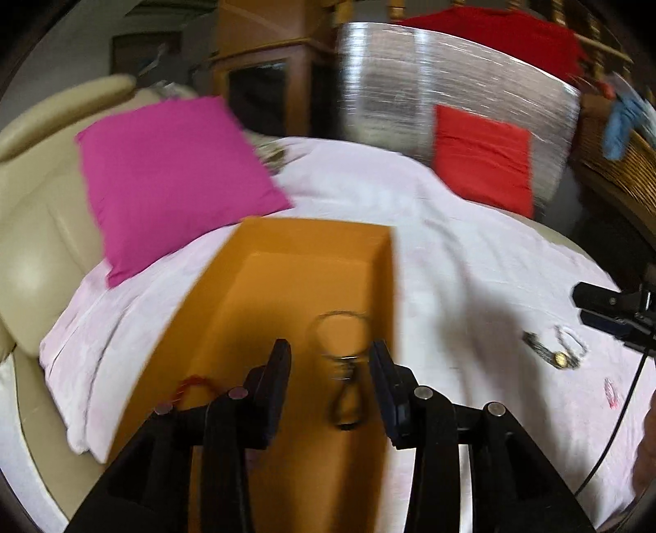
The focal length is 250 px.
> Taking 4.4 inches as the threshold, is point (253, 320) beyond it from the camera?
Yes.
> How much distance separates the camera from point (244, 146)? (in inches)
18.3 inches.
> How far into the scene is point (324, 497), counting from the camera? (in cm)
14.1 centimeters.
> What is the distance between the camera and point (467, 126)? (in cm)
68.2 centimeters.
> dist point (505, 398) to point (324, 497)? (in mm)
196 millimeters.
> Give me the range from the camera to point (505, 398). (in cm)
19.0 centimeters.
